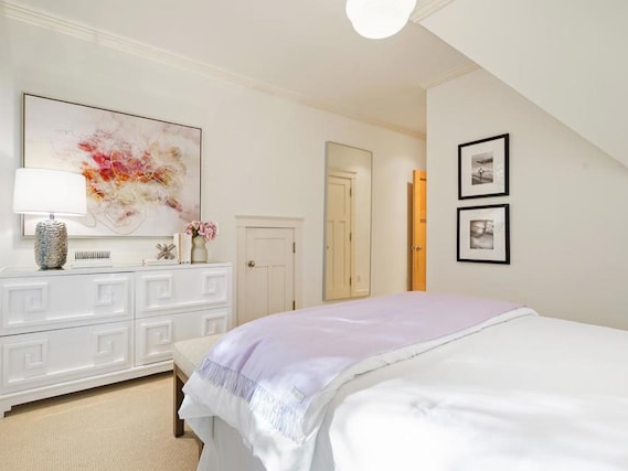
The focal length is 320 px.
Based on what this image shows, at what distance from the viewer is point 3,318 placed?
1.81 m

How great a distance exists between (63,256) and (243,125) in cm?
195

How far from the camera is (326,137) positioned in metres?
3.93

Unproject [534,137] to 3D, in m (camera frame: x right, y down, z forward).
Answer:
(1.74, -0.78, 2.61)

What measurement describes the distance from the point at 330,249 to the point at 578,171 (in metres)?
2.41

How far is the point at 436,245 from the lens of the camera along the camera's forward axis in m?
3.31

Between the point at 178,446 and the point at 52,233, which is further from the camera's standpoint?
the point at 52,233

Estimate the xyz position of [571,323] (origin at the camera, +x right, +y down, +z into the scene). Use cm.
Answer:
(119, 41, 153)

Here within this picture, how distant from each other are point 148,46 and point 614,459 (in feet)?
11.2

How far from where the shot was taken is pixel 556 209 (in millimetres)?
2494

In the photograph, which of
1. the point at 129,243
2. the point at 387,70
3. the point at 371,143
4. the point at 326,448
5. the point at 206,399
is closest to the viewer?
the point at 326,448

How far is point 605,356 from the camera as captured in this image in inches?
42.2

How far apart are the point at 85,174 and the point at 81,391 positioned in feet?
5.05

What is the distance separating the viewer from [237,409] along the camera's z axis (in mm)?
982

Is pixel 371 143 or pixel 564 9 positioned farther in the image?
pixel 371 143

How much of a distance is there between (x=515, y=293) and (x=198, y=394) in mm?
2610

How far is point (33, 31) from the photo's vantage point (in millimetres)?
2268

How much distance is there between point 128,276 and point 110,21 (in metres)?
1.88

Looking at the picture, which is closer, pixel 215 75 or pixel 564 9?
pixel 564 9

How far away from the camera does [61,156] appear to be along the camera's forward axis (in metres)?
2.31

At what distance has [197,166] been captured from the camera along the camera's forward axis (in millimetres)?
2929

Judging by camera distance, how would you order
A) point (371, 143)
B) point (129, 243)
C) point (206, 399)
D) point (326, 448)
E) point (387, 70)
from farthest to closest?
1. point (371, 143)
2. point (387, 70)
3. point (129, 243)
4. point (206, 399)
5. point (326, 448)

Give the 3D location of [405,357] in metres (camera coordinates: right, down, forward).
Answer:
(0.29, 0.38, 1.02)
